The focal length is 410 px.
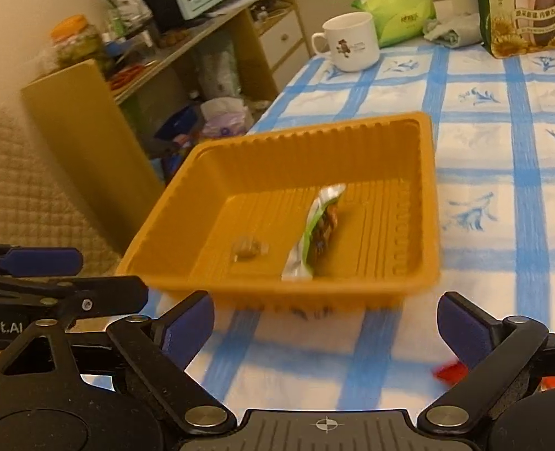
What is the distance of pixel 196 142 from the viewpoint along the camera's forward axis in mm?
1171

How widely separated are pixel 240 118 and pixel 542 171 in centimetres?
97.9

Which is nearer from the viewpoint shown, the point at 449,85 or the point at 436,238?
the point at 436,238

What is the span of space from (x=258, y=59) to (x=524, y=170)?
1.082 m

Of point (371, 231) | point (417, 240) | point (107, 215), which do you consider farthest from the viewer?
point (107, 215)

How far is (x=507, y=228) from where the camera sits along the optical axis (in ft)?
1.073

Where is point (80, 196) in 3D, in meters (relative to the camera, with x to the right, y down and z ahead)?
(-0.624, -0.082, 1.194)

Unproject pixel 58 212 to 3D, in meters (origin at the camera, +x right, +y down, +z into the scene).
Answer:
(-0.546, -0.023, 0.921)

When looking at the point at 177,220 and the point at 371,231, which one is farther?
the point at 177,220

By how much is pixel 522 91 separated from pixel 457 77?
105 millimetres

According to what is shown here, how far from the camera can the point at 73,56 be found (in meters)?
0.935

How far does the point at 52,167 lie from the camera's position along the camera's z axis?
108.8cm

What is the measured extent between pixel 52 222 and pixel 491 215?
941 mm

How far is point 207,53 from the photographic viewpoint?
1292 millimetres

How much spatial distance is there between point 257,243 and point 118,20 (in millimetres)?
1077

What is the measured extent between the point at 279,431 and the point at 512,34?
0.662 meters

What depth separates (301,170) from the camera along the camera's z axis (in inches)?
17.81

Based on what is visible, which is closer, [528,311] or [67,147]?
[528,311]

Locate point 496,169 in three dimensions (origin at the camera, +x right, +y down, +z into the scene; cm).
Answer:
(22.6, -5.6, 38.2)

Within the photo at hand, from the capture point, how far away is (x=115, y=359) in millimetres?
84

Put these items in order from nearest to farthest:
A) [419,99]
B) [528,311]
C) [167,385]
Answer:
[167,385] < [528,311] < [419,99]

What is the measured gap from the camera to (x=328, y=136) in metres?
0.421

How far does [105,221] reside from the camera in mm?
1246
